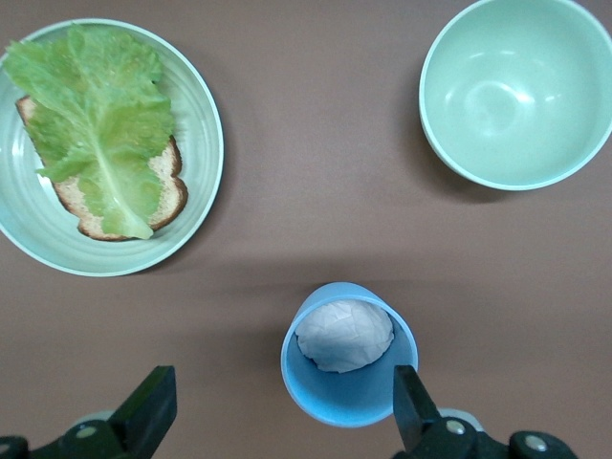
The gripper's remaining advance to be level with the pale green bowl at (518, 91) is 14.0 cm.
Lining up the fingers on the pale green bowl at (518, 91) means moving them 17.5 cm right and 16.3 cm up.
